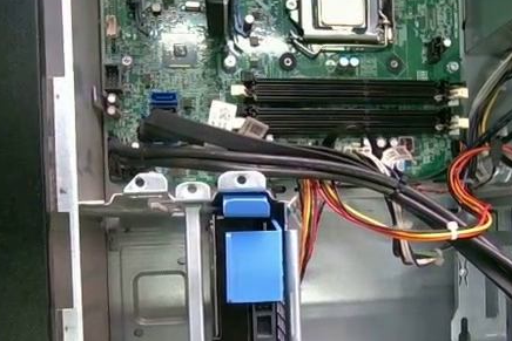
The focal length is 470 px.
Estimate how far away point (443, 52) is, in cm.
32.8
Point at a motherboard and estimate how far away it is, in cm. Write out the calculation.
Pixel: (314, 43)
Edge pixels: (103, 63), (460, 63)
Size in pixels = 460 - 103 = 357 px
True size ≈ 24.6 cm
Distance = focal length × true size / size in pixels = 470 × 24.6 / 357 = 32.4 cm
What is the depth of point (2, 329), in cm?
14.5
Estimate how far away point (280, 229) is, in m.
0.177
